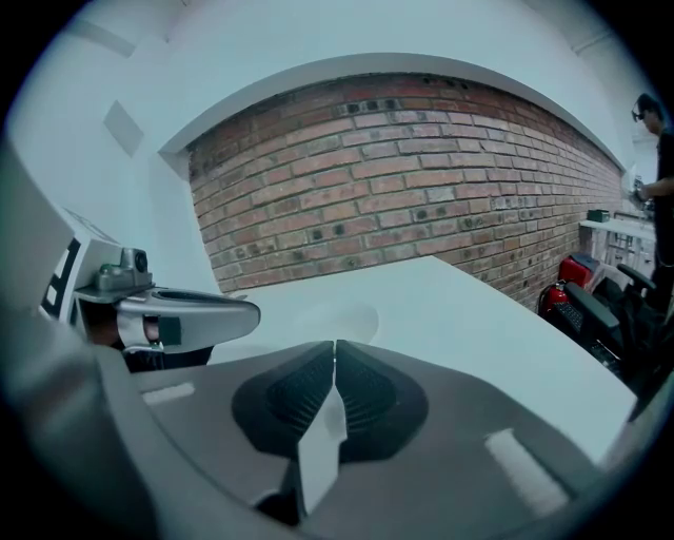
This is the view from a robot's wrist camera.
> Tell me the distance from the camera to the surface at (246,216). [cm] Return JSON.
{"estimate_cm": 53.6}
> Tell me the distance from the camera to the surface at (482,293). [cm] Return JSON.
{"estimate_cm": 24.8}
> Tell me the distance from the camera to the surface at (212,211). [cm] Return JSON.
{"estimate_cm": 53.7}
